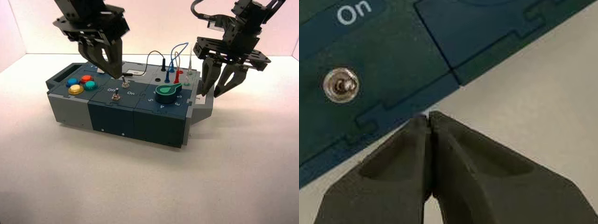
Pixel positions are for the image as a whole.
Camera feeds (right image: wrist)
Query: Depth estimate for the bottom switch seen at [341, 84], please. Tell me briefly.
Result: Close to 19.5 cm.
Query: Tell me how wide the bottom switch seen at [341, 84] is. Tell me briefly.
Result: Around 1.7 cm across.
